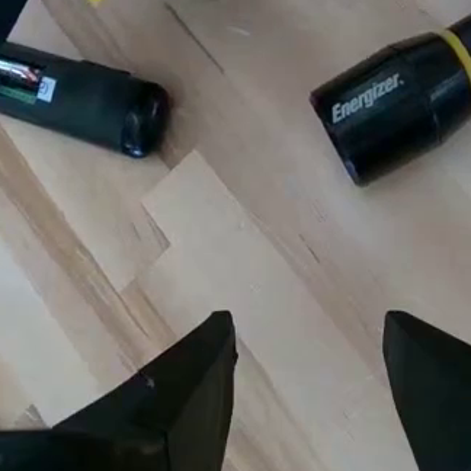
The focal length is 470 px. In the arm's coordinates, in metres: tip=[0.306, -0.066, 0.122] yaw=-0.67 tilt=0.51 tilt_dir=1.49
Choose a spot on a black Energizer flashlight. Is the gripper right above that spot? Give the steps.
Black Energizer flashlight: at (397, 103)
Spot straight below the gripper: (368, 303)
Error right in the image: about 0.017 m
Error up in the image: about 0.080 m
Image right, in the arm's axes = (cos(yaw), sin(yaw)) = (cos(-0.67), sin(-0.67)) = (0.784, -0.621)
Image up, in the arm's axes = (-sin(yaw), cos(yaw)) = (0.621, 0.784)
Move = error right * image right + error up * image up = 0.017 * (0.784, -0.621) + 0.080 * (0.621, 0.784) = (0.063, 0.052) m
New position = tip + move = (0.306, -0.066) + (0.063, 0.052) = (0.369, -0.014) m
Distance to move = sqrt(0.063^2 + 0.052^2) = 0.082 m
Lined up (within 0.02 m)? 0.082 >= 0.02, so no
